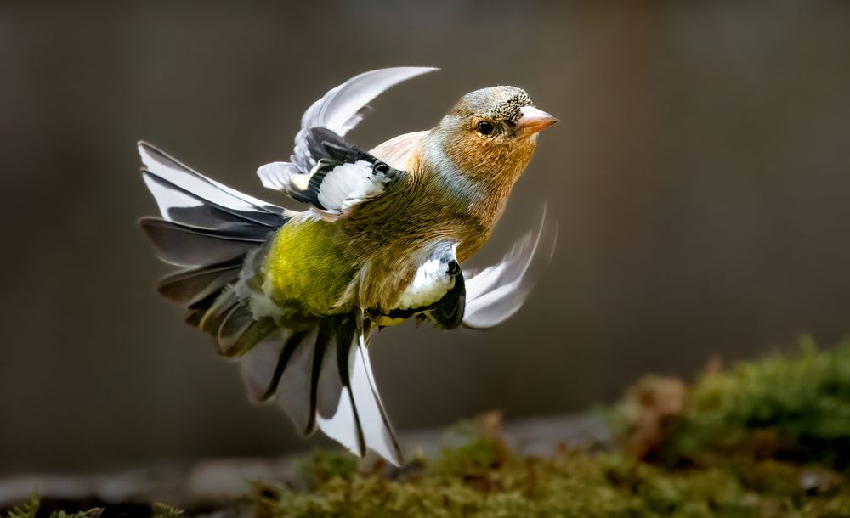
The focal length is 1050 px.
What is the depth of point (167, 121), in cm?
38.8
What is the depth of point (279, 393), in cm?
31.8
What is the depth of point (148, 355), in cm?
39.7
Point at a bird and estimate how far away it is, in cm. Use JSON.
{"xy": [348, 247], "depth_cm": 29.5}
